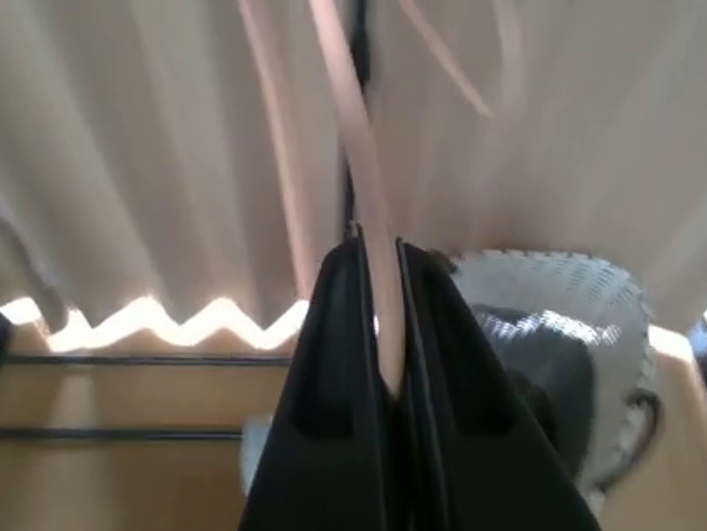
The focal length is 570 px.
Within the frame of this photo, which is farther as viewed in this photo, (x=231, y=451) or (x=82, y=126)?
(x=231, y=451)

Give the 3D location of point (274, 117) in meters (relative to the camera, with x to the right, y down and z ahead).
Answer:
(-0.105, -0.197, 0.762)

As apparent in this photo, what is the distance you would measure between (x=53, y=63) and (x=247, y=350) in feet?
2.15

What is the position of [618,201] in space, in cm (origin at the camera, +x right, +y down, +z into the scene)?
(44.7, -10.7, 97.0)

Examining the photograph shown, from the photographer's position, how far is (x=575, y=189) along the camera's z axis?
0.95m

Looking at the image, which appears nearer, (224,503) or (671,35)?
(671,35)

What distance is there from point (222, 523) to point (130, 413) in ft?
0.92

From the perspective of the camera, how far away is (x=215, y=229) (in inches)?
37.74

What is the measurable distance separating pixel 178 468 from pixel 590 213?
34.40 inches

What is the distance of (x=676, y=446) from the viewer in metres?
1.12

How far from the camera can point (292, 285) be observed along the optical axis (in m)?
1.13

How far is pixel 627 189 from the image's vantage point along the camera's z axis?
0.95m

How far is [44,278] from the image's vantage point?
1063 mm

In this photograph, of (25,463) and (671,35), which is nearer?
(671,35)

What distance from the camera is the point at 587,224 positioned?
3.348 feet

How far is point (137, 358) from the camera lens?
3.693 feet

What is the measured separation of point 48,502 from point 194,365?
352mm

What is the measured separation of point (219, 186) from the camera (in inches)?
34.20

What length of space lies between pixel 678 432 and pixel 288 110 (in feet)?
3.26

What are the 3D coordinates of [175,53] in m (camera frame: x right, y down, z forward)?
(-0.214, -0.254, 0.680)

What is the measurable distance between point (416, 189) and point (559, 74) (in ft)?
0.88
